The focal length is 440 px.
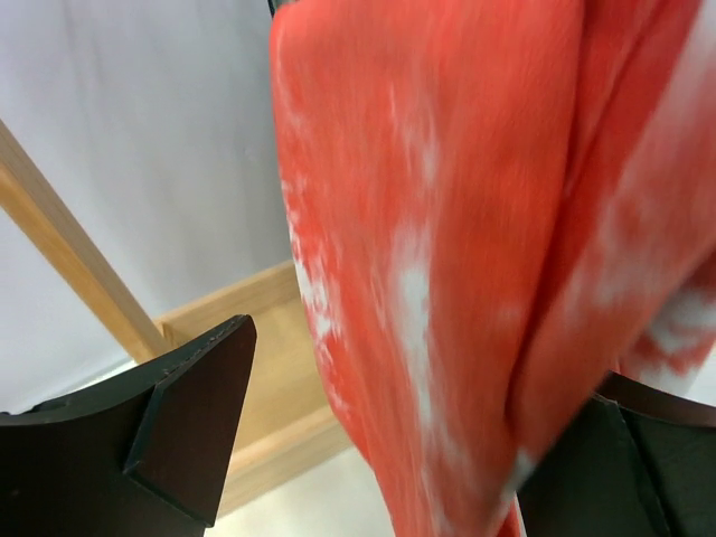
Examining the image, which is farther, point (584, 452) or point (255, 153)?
point (255, 153)

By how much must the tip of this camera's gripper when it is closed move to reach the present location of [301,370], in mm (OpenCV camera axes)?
(-66, 88, 312)

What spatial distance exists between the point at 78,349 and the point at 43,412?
21.69 inches

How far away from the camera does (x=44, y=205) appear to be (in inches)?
10.94

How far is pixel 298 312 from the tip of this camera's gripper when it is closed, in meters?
0.390

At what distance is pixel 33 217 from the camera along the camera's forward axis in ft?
0.884

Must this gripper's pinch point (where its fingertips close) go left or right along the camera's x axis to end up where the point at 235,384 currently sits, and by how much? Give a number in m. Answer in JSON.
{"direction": "left", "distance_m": 0.039}

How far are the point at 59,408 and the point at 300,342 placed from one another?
0.425 metres

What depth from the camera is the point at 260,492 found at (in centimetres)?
36.7

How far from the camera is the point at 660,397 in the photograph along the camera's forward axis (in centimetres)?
7.7

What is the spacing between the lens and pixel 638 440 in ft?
0.204

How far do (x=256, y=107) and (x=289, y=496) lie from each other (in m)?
0.406

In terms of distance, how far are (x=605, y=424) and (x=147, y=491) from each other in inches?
3.21

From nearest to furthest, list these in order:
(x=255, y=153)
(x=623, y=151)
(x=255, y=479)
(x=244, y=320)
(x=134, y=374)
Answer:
(x=623, y=151) → (x=134, y=374) → (x=244, y=320) → (x=255, y=479) → (x=255, y=153)

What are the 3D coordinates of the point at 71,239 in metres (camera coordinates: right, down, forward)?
(-0.200, -0.020, 0.296)

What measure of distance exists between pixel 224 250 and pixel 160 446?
505mm

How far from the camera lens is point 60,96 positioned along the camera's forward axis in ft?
1.337

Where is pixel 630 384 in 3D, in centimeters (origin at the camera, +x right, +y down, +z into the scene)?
(5.2, 2.2, 8.5)

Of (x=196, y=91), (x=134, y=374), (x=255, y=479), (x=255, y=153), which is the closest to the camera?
(x=134, y=374)

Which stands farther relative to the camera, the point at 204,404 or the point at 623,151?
the point at 204,404

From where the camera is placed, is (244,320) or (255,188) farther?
(255,188)

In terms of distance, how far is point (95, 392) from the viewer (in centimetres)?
8.3

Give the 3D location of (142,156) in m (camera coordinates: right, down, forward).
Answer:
(-0.238, -0.122, 0.467)

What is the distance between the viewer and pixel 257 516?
35.8 cm

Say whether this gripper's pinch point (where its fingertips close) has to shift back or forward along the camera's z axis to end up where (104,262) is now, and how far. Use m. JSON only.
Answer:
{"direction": "forward", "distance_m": 0.195}

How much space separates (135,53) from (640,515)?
0.507 m

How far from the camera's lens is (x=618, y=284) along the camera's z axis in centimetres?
6.8
